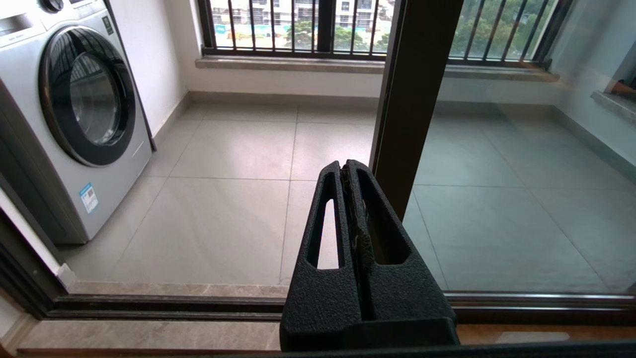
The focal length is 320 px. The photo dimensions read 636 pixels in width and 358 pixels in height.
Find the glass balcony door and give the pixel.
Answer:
(418,100)

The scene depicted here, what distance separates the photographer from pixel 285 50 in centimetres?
208.1
